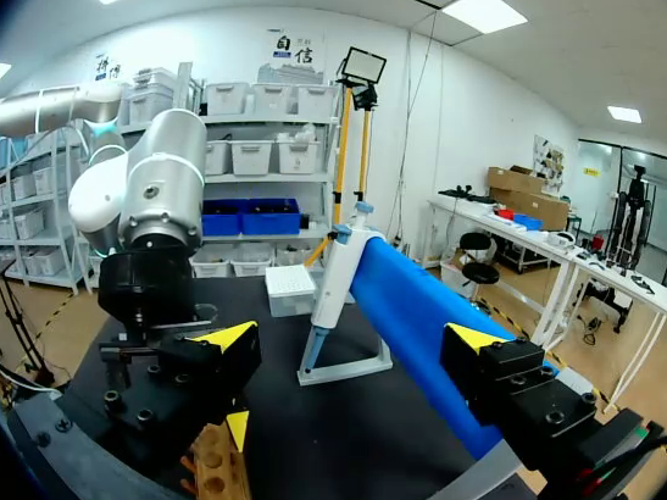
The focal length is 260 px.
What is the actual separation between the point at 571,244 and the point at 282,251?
212.3 cm

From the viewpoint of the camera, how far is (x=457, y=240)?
2.877m

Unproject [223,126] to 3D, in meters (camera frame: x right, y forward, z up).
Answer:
(-0.929, 1.819, 1.004)

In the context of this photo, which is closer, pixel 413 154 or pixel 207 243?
pixel 207 243

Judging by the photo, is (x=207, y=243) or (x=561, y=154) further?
(x=561, y=154)

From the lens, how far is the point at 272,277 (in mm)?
595

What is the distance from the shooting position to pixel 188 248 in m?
0.220

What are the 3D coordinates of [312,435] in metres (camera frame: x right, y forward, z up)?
(-0.034, 0.290, -0.259)

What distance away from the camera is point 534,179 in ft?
8.735

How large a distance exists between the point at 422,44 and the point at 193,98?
2367 mm

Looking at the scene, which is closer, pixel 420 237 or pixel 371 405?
pixel 371 405

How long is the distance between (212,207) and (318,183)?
3.203ft

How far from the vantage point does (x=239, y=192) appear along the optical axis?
2.186m

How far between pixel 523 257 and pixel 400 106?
222.3 centimetres

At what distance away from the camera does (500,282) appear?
1904 millimetres

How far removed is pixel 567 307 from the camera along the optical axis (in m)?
1.703

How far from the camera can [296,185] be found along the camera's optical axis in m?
2.277

